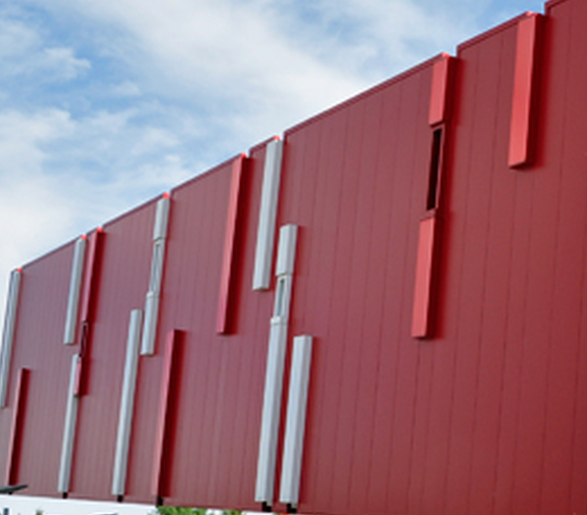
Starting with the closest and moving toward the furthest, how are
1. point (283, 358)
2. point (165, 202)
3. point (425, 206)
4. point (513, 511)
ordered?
point (513, 511) → point (425, 206) → point (283, 358) → point (165, 202)

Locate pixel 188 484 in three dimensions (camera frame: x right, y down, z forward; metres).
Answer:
(-2.56, 5.58, 31.81)

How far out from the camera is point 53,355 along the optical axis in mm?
42825

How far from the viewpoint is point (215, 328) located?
31.2m

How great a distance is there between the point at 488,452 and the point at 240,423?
9772 mm

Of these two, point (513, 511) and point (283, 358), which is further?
point (283, 358)

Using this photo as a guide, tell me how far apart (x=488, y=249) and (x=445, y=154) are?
2438 mm

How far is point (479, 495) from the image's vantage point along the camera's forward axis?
69.1 feet

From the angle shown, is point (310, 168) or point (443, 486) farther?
point (310, 168)

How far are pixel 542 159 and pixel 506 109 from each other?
61.1 inches

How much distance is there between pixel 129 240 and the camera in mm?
38321

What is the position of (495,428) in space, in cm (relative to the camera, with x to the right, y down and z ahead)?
(331, 280, 2080)

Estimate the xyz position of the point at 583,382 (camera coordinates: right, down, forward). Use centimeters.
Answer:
(433, 188, 1883)

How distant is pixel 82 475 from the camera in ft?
127

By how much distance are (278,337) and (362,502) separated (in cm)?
488

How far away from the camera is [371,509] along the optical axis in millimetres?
24162

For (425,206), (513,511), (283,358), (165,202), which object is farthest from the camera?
(165,202)

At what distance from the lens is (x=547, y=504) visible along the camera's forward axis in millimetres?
19285

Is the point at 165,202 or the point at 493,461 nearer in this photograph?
the point at 493,461

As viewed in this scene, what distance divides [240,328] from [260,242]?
2.20 metres

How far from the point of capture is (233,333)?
100 ft

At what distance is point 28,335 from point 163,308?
12754 millimetres

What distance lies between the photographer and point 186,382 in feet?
108
